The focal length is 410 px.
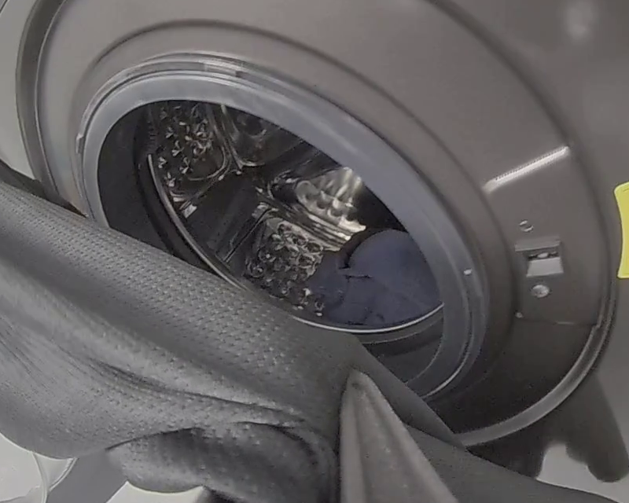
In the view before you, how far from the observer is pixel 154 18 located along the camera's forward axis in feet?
0.590

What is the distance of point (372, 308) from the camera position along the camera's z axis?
1.494 feet

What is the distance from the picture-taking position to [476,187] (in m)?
0.175

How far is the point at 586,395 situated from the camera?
24.2 centimetres

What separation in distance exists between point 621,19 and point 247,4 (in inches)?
5.85

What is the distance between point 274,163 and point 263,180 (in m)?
0.044

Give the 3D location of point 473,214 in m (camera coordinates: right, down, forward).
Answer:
(0.075, -0.015, 0.186)

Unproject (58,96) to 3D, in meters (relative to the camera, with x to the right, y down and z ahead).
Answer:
(-0.197, -0.110, 0.265)

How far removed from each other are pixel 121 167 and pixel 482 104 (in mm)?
288

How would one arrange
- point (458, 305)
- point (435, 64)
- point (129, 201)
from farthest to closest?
point (129, 201), point (458, 305), point (435, 64)

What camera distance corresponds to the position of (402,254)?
1.521 ft

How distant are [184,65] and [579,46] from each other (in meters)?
0.180

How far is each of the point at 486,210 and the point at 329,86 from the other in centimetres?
9.2

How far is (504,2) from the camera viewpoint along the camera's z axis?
114mm

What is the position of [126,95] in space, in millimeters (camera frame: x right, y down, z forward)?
(-114, -90, 220)

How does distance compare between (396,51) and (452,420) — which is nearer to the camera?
(396,51)

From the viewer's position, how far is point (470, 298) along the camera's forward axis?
0.706ft

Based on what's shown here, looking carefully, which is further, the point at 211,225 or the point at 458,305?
the point at 211,225

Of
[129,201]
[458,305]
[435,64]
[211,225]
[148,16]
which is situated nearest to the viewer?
[435,64]

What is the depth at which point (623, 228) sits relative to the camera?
0.154m

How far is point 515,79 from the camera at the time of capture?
0.133 metres

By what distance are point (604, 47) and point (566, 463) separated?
34.8 cm

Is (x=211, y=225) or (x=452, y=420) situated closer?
(x=452, y=420)
